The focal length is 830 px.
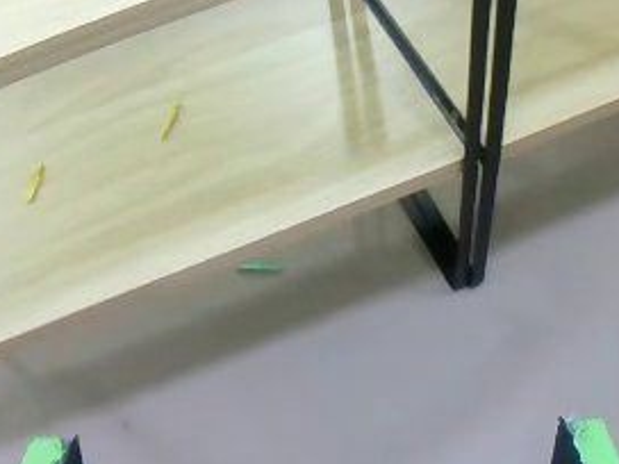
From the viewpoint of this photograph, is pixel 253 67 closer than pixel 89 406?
Yes

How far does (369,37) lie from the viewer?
534mm

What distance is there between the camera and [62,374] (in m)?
0.599

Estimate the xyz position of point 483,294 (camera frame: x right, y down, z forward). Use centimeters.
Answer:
(12.8, 4.6, 59.9)

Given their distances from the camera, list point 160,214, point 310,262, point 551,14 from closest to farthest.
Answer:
point 160,214, point 551,14, point 310,262

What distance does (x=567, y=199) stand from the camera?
634mm

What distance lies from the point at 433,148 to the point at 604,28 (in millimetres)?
154

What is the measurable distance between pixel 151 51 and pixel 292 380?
251mm

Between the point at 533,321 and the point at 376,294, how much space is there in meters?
0.118

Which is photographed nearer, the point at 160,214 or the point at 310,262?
the point at 160,214

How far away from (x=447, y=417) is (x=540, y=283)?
126mm

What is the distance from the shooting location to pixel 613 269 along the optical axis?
59.7 centimetres

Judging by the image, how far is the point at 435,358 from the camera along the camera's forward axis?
1.895 feet

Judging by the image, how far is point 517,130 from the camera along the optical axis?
474 millimetres

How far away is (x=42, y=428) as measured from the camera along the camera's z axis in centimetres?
57.7

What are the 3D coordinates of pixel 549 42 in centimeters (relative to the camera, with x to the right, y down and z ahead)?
(15.5, -12.3, 51.0)

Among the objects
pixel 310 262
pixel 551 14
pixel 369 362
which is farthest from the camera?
pixel 310 262

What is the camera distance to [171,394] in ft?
1.912

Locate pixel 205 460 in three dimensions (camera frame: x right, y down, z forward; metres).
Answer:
(-0.071, 0.158, 0.554)

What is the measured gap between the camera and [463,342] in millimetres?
581

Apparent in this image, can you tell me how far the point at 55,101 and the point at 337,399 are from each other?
0.926 feet

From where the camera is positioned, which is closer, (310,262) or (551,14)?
(551,14)

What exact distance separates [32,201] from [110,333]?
0.159 m
